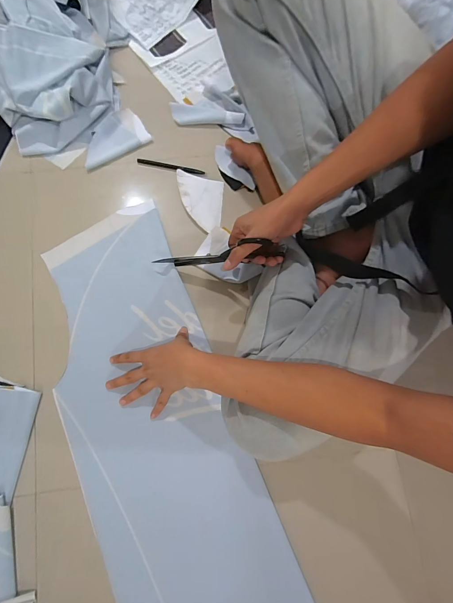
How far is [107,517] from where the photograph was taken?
1.352 feet

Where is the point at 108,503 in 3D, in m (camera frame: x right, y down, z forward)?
(-0.196, 0.338, 0.423)

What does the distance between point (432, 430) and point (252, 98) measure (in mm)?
499

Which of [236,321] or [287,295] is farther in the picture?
[236,321]

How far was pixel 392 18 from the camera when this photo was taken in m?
0.44

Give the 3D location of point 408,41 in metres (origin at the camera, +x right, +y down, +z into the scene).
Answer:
(0.223, -0.320, 0.440)

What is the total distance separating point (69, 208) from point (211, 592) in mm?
737

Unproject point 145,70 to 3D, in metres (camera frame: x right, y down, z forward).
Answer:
(-0.186, -0.496, 0.686)

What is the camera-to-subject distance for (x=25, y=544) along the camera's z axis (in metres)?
0.39

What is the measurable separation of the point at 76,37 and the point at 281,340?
0.74m

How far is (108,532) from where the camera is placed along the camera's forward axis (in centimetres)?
40.1

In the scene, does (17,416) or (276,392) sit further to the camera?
(17,416)

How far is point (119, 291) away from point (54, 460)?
31.5 centimetres

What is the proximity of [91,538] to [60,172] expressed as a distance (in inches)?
27.18

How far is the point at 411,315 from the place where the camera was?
1.421 ft

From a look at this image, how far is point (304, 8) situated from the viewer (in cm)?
41.9

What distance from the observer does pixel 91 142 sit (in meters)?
0.61

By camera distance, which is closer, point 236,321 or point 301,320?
point 301,320

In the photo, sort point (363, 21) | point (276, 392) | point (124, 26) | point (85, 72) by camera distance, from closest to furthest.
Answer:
point (276, 392)
point (363, 21)
point (85, 72)
point (124, 26)

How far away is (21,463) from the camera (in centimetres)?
41.9

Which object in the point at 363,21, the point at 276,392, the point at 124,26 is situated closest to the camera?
the point at 276,392

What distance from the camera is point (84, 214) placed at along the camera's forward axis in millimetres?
593

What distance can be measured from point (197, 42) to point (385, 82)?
48.6 cm
